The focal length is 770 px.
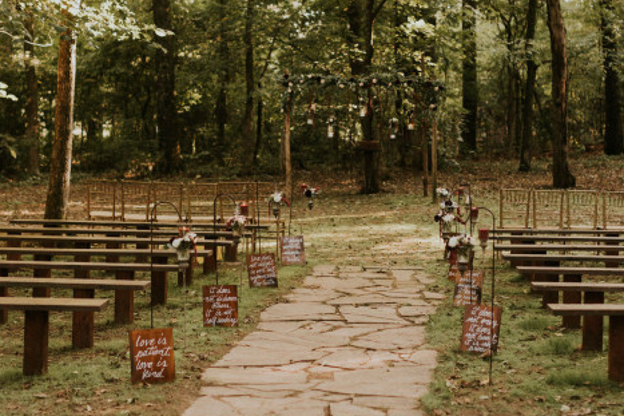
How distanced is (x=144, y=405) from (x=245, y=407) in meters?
0.65

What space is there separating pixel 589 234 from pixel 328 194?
1266 cm

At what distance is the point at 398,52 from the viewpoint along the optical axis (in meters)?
23.6

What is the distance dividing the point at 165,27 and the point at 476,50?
12.1m

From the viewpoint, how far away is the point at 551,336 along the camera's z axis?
23.1 ft

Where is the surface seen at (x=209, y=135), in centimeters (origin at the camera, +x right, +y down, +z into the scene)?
(-445, -312, 3289)

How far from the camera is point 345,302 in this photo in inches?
332

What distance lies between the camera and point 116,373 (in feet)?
18.6

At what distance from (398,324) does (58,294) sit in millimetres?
4578

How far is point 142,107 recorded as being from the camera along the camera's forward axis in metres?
32.8

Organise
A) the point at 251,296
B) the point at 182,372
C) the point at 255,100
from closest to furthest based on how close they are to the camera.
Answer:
the point at 182,372 → the point at 251,296 → the point at 255,100

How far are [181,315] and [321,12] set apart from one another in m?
18.7

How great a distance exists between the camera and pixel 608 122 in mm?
26718

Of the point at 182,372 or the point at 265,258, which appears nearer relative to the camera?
the point at 182,372

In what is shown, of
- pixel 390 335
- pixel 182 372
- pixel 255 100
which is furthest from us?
pixel 255 100

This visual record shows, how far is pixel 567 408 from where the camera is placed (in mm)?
4897

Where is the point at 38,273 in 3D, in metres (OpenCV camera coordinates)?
(-3.15, 0.75, 8.71)

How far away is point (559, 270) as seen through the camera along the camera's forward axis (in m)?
7.09

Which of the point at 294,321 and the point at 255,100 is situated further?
the point at 255,100

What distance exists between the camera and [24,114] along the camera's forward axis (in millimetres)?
31787

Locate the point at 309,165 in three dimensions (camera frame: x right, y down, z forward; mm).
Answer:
(-109, -1651, 29516)

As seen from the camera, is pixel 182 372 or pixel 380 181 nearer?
pixel 182 372

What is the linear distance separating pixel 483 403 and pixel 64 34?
7.55 meters
